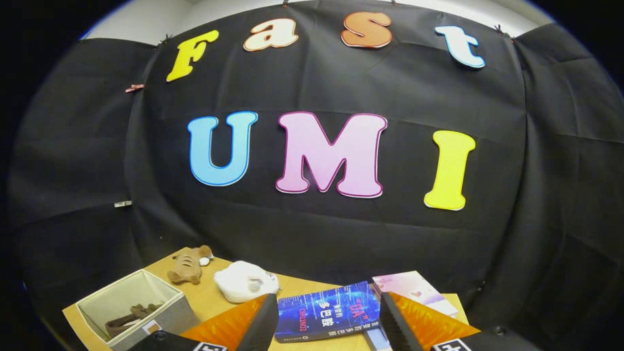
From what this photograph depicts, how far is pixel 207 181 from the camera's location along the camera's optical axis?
843 mm

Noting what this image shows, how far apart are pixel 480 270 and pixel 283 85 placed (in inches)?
44.44

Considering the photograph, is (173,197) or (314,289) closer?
(314,289)

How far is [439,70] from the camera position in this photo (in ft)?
2.052

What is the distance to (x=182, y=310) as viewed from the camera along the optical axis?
335 mm

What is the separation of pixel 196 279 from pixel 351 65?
99.8cm

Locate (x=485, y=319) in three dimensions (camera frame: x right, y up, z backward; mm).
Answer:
(787, -714, -556)

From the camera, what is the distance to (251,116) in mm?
776

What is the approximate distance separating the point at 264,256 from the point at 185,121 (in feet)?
2.485

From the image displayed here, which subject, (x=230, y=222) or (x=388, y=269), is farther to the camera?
(x=230, y=222)

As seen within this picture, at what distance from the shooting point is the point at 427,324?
7.7cm

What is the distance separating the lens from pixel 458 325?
6.8cm

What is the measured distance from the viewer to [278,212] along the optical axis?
78.2 centimetres

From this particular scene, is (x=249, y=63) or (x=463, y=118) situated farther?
(x=249, y=63)

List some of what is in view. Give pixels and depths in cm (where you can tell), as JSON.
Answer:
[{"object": "open storage box", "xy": [129, 307]}, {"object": "blue book", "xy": [326, 312], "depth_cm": 43.3}]

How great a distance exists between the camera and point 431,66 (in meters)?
0.630

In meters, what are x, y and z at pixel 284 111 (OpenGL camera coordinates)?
(-0.098, 0.258, -0.751)

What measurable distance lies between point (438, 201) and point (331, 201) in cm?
37.3
